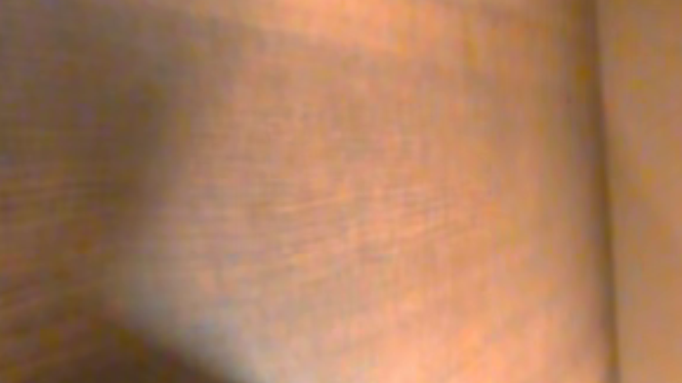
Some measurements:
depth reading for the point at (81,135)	217 millimeters
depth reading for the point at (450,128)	459 millimeters
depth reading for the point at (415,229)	406 millimeters
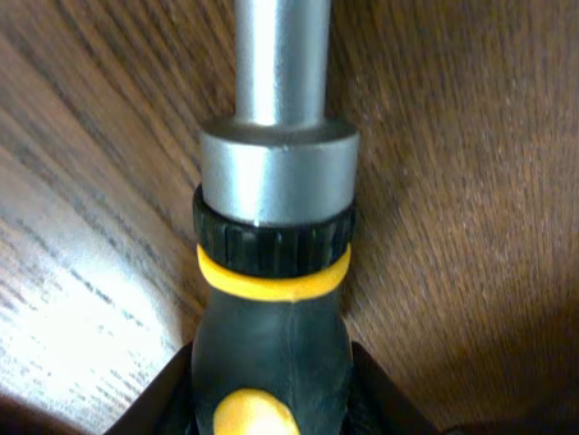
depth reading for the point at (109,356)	91 millimeters
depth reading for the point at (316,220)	55 millimeters
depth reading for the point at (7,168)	64 millimeters
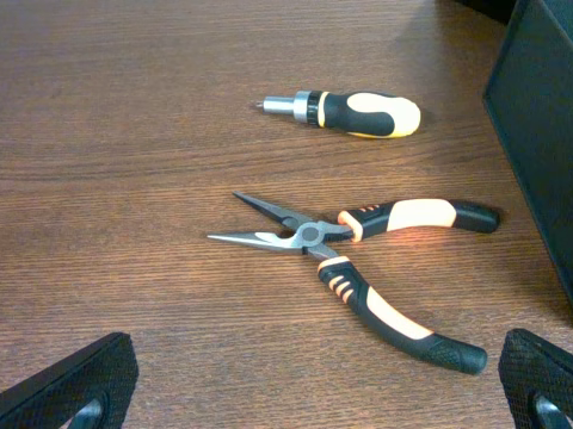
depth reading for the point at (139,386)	197 millimeters
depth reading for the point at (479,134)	263 millimeters
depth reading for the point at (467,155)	254 millimeters
